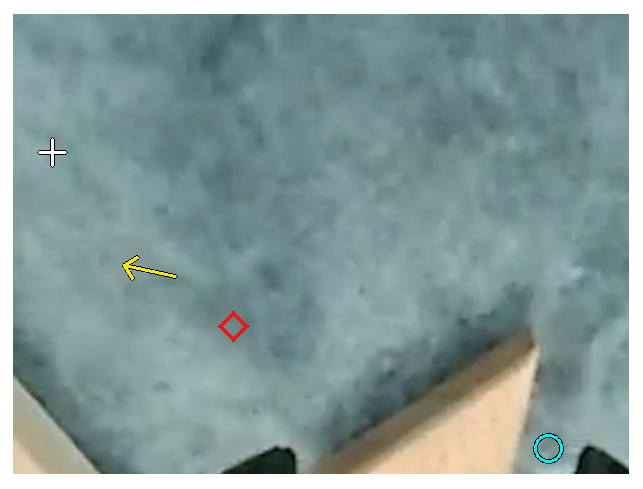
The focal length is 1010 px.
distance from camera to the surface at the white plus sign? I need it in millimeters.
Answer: Around 121mm.
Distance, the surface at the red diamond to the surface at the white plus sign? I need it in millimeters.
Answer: About 30mm, straight-line.
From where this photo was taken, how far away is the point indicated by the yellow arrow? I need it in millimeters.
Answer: I'd say 125mm.
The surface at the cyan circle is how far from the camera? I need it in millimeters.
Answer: Looks like 131mm.
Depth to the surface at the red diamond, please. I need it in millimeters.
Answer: 127mm, roughly.
